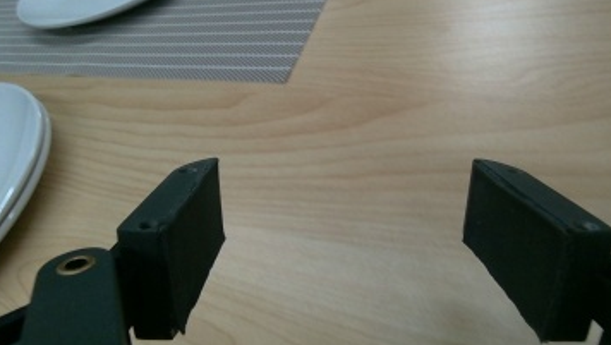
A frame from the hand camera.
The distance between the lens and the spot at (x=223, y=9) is 297 mm.
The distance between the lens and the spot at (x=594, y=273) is 66 mm.
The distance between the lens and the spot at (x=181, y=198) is 77 mm.
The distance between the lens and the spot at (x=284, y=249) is 161 mm.
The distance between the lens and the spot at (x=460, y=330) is 127 mm.
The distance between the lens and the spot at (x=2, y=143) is 243 mm.
